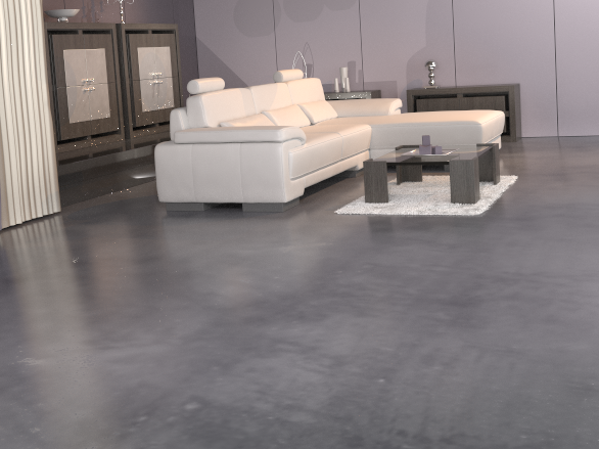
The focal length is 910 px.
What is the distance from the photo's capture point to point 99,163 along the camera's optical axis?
689 centimetres

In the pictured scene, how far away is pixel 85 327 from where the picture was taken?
3.47 m

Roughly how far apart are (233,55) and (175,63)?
1258 mm

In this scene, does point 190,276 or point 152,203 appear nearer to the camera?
point 190,276

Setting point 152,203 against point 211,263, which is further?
point 152,203

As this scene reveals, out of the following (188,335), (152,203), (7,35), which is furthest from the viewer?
(152,203)

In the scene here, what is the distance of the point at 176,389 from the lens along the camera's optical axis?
278 centimetres

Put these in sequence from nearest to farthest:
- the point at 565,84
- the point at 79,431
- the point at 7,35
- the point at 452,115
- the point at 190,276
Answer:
the point at 79,431 → the point at 190,276 → the point at 7,35 → the point at 452,115 → the point at 565,84

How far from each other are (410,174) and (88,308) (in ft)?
11.0

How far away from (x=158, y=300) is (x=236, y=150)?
2096 millimetres

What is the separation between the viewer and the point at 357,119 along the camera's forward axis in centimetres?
757

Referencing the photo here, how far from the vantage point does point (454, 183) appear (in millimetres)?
5567

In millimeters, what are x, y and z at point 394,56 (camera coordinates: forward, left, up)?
(9541, -1005, 1780)

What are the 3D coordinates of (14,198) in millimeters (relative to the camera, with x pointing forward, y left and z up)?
(5758, 1826, 163)

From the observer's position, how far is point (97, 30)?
7.89 m

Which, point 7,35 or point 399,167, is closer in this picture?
point 7,35

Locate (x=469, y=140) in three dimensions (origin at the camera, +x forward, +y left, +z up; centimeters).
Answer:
(700, -131, 65)

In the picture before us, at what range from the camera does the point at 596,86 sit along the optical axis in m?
8.87

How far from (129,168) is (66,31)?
1.42 m

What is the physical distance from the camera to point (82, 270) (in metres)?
4.44

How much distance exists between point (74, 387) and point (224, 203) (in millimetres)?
3449

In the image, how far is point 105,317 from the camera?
360 cm

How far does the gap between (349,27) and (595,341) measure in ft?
23.3
